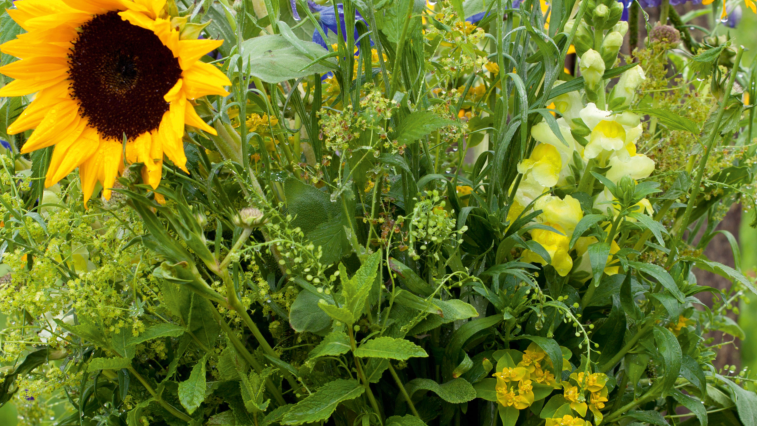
What's the distance from my viewpoint to the sunflower dark brown center at (121, 76)? Measure in m. Format: JSON
=> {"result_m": 1.066}
Find the distance between the large yellow sunflower at (108, 77) and the camera. Measure in m. Format: JSON
=> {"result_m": 1.068}
If you stretched a string from the large yellow sunflower at (108, 77) straight to the spot at pixel (81, 141), how long would it be? Measure in m. Format: JSON
=> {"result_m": 0.039}
The spot at pixel (100, 390) is how far from the camera? Measure in m. Format: JSON
=> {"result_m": 1.226}
Kindly provide the distance between the sunflower dark brown center at (121, 76) and the spot at pixel (100, 390). Measure in m. Format: JSON
=> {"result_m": 0.248}
please estimate depth for the spot at pixel (520, 118)
Measure in m. Format: JSON
=> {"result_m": 1.147}
